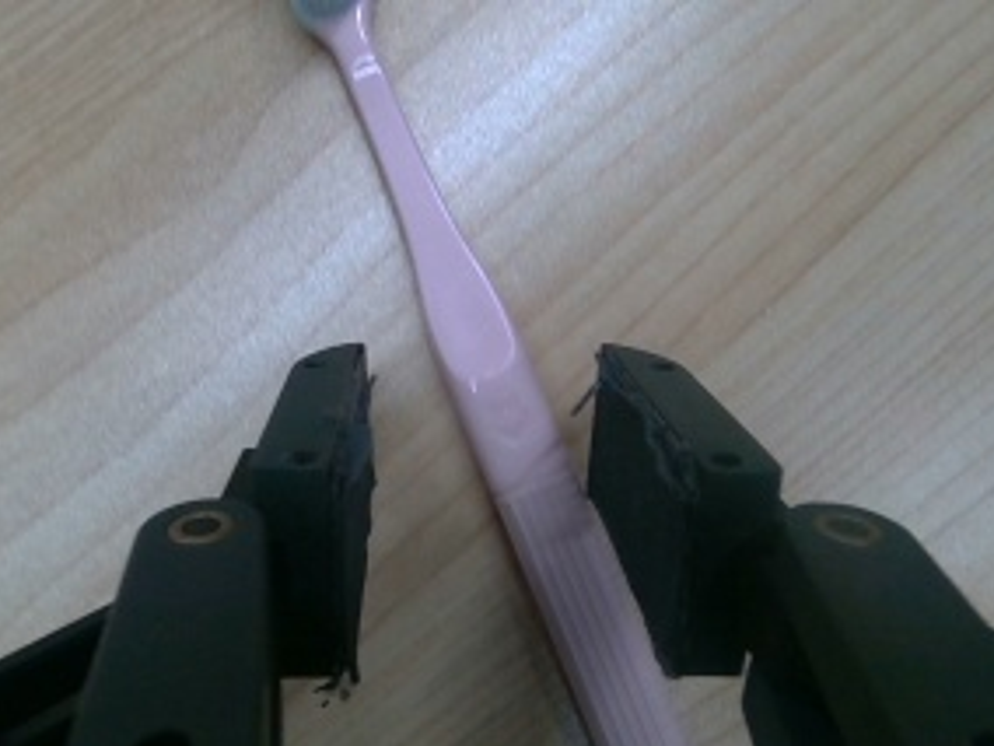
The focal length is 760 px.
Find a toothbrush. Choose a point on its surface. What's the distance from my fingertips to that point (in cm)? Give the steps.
Where the fingertips would meet: at (501, 434), depth: about 11.2 cm
Toothbrush: at (554, 530), depth: about 12.0 cm
Ahead = object depth - fingertip depth = 12.0 - 11.2 = 0.8 cm
Right of the fingertips: about 0.9 cm
Down from the fingertips: about 1.5 cm
Distance = sqrt(ahead^2 + right^2 + down^2) = sqrt(0.8^2 + 0.9^2 + 1.5^2) = 1.9 cm
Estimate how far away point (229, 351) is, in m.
0.118
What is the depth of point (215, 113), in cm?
11.8
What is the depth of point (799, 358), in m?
0.123
